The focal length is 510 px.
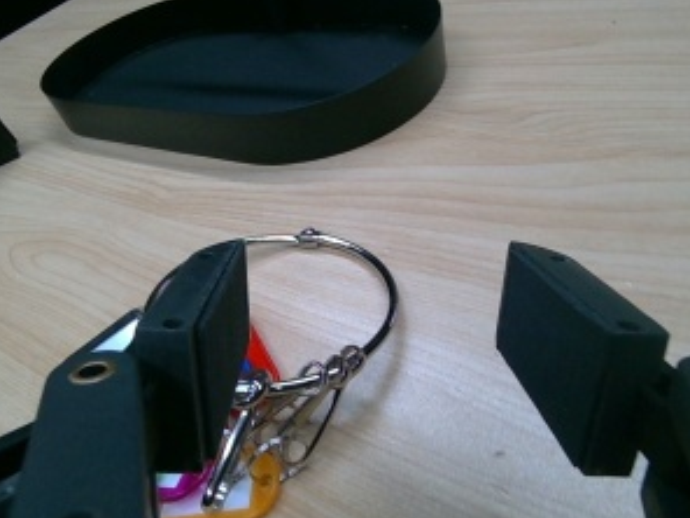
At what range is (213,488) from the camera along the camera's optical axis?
141mm

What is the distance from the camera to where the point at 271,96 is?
315mm

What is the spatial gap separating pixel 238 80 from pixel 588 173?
0.770 feet

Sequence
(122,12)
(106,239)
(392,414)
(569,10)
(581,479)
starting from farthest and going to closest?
1. (122,12)
2. (569,10)
3. (106,239)
4. (392,414)
5. (581,479)

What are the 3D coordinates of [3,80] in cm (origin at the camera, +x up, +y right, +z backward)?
(16.3, -31.3, -45.3)

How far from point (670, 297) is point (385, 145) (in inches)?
5.48

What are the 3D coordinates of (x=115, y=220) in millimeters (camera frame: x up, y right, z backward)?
(20, -119, -259)

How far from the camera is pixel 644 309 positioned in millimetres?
159

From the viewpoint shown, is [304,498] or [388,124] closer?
[304,498]

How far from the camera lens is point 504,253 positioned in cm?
18.7

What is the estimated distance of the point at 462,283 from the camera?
0.597ft

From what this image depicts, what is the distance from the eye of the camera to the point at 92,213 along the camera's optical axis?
26.8 cm

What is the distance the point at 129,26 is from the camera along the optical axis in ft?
1.34

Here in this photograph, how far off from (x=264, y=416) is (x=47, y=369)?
10.7cm

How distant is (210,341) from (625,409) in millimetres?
62

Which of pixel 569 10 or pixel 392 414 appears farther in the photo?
pixel 569 10

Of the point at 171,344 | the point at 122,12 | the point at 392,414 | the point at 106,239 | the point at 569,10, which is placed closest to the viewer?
the point at 171,344

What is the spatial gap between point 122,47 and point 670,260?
0.42 m

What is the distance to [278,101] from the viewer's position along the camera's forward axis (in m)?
0.31

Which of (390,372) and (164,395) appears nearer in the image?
(164,395)

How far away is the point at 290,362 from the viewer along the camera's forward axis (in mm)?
174

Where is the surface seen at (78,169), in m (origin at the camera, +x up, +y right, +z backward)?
(0.055, -0.164, -0.306)

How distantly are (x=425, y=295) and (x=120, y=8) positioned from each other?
1.705ft
